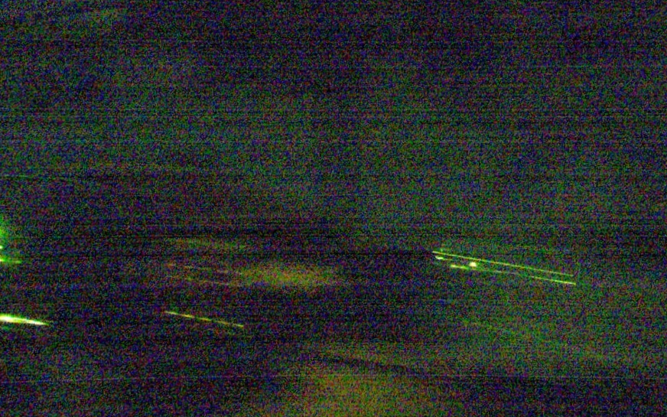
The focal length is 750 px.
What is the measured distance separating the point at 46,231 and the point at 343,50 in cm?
448

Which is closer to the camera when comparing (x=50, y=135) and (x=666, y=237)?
(x=666, y=237)

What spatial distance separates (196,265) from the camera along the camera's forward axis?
392cm

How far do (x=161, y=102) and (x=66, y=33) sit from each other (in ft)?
6.05

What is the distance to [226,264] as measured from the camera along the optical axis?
13.0ft

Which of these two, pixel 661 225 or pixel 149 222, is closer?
pixel 661 225

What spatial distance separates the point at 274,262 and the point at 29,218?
1599 mm

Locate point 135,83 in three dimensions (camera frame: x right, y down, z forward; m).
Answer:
(-3.21, -1.99, 12.42)

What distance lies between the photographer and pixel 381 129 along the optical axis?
9809 mm

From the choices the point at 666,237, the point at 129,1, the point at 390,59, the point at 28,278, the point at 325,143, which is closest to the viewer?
the point at 666,237

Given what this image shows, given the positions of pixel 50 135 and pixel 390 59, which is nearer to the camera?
pixel 390 59

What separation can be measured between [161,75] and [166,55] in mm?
325

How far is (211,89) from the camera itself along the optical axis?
37.7 feet

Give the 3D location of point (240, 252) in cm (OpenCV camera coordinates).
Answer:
(-48, 22, 404)

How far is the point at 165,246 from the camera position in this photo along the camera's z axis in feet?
12.9

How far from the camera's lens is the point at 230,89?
11.3 metres

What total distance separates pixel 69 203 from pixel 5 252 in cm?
47

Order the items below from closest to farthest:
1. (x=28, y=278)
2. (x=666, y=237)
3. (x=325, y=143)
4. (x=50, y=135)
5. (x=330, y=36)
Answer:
(x=666, y=237) → (x=28, y=278) → (x=330, y=36) → (x=325, y=143) → (x=50, y=135)

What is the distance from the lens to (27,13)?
12.4 meters

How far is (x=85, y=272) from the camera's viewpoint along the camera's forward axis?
4091 mm

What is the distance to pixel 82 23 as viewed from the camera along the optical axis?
11.9 m

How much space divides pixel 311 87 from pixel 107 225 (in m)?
4.72

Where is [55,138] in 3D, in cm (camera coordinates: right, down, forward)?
(-492, -123, 1369)
